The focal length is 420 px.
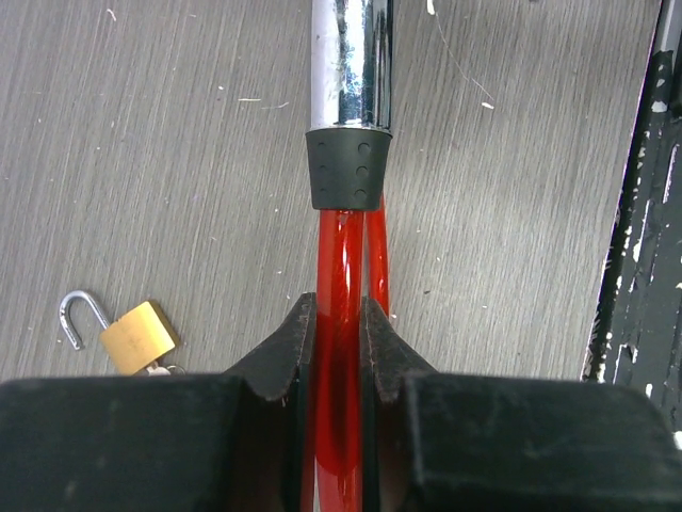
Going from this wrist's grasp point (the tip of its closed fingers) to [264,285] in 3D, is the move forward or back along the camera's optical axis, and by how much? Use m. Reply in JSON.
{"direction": "forward", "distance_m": 0.152}

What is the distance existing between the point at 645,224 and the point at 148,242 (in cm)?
34.7

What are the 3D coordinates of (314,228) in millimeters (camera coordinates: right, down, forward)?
(-19, -21, 298)

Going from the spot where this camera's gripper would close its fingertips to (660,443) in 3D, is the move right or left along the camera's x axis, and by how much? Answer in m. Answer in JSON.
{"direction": "right", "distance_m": 0.027}

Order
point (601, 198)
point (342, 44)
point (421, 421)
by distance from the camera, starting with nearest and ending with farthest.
point (421, 421) → point (342, 44) → point (601, 198)

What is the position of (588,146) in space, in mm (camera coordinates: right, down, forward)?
(166, -75, 277)

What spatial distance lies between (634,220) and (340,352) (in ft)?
0.833

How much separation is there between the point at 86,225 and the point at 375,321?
0.295 meters

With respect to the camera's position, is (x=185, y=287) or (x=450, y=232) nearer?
(x=450, y=232)

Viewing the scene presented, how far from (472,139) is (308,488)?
251 mm

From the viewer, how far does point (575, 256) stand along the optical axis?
0.275 m

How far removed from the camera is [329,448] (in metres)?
0.119

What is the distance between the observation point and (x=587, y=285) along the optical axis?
0.273 m

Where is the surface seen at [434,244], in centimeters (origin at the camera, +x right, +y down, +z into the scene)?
(6.4, -0.9, 28.7)

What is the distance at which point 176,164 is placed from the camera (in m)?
0.314

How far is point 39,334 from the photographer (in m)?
0.322

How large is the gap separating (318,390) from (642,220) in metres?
0.263

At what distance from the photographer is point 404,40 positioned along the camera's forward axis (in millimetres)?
296

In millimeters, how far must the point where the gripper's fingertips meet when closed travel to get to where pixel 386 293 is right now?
130

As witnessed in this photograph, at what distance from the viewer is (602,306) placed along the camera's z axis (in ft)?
0.892

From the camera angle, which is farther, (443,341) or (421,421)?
(443,341)

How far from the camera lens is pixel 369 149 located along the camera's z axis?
4.31 inches

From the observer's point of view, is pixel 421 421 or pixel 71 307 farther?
pixel 71 307

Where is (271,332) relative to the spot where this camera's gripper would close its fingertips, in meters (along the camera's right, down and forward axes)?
(-0.048, 0.036, 0.150)

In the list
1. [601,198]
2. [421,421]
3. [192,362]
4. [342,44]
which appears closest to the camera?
[421,421]

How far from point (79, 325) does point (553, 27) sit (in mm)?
407

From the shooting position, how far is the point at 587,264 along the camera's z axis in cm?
27.4
